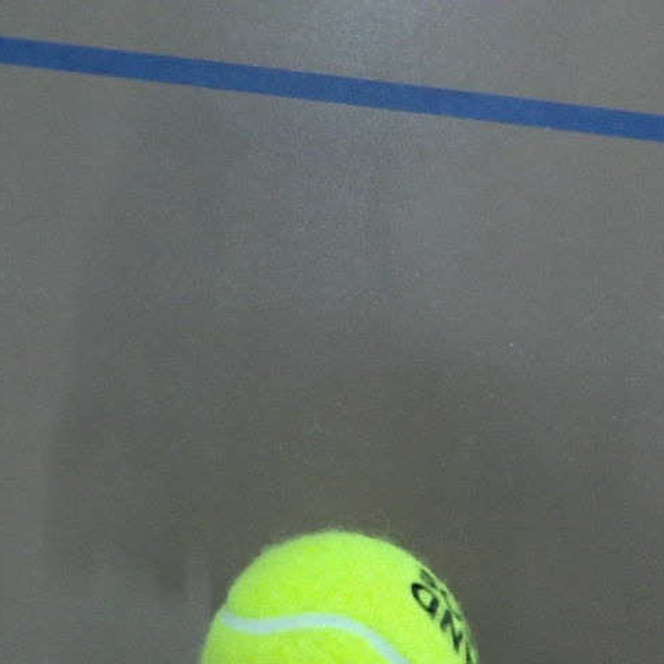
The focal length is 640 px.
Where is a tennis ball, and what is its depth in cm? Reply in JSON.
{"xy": [332, 595], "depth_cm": 14.9}
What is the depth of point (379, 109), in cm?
23.5
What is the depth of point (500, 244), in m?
0.228
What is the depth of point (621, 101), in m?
0.237
